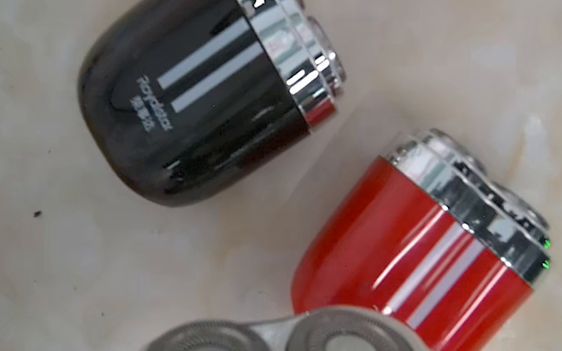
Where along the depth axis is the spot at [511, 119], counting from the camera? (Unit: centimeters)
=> 15.7 cm.
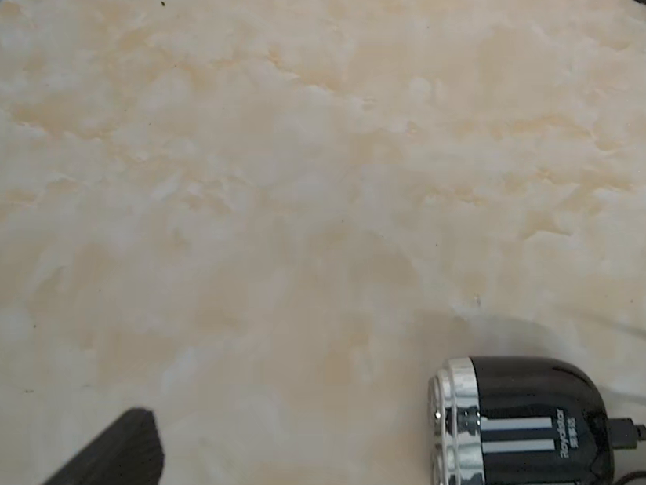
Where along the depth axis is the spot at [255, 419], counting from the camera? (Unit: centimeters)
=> 24.6 cm.
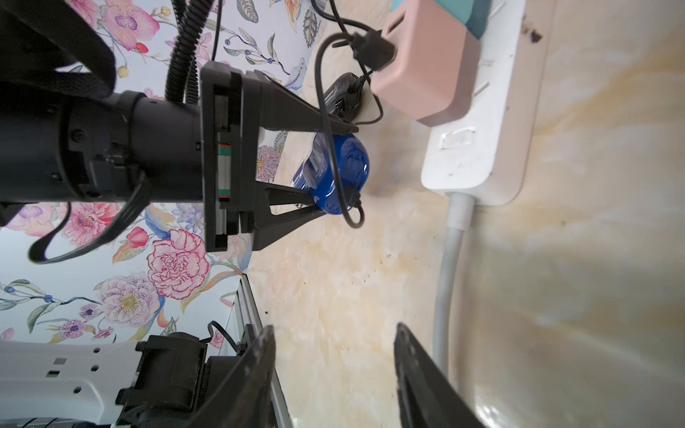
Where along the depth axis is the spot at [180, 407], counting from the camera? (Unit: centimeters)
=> 27.6 cm.
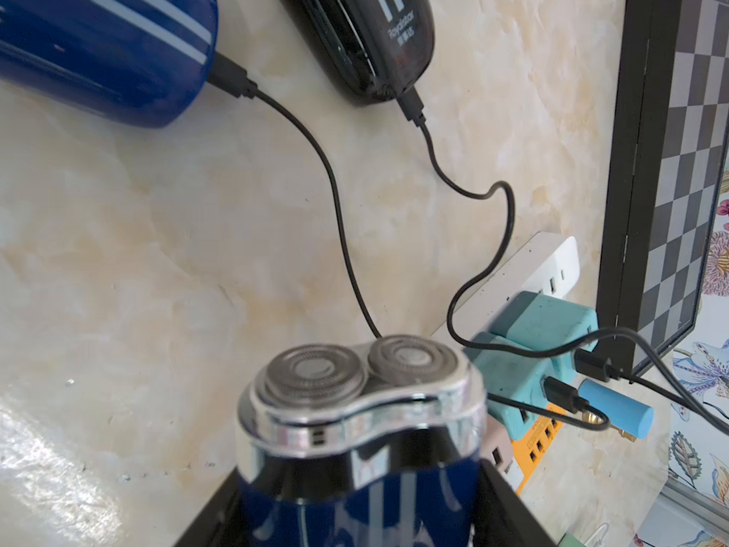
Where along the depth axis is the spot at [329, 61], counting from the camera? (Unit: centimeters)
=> 14.5 cm.
